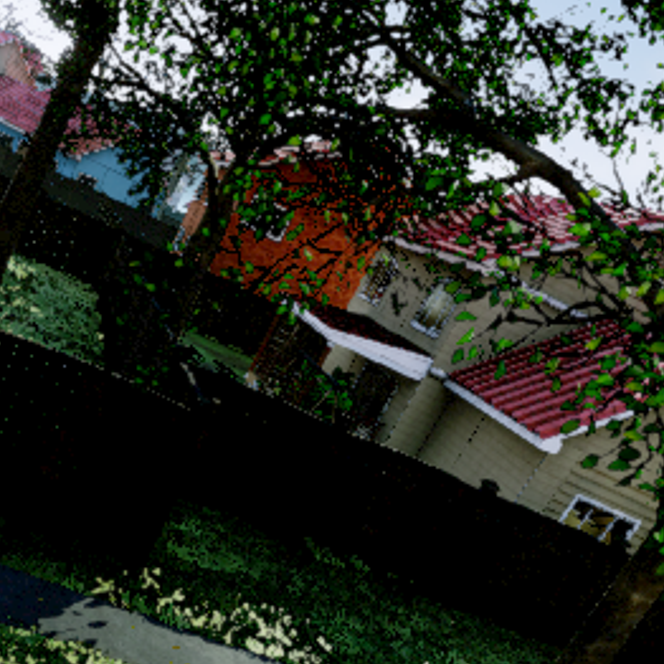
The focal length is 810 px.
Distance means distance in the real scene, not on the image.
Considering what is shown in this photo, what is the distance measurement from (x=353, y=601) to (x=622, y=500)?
10182 mm

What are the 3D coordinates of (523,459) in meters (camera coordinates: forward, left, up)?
(20.83, -4.43, -3.24)

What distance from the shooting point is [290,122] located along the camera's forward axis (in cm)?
735

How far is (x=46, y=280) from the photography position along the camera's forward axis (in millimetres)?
27432

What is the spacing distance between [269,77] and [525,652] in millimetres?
11649

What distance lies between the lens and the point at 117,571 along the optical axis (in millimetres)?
10243

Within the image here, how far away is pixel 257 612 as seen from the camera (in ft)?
36.1

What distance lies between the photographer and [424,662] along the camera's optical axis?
12.7 m

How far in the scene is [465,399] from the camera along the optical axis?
24.3 m

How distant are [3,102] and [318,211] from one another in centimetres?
3329

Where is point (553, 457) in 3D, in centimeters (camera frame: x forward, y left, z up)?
(2032, -498, -310)

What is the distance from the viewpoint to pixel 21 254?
30170 mm

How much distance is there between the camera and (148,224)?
180ft

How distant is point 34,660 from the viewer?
7.52m

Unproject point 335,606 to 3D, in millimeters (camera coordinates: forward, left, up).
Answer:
(12508, -80, -4321)

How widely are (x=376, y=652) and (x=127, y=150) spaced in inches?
473
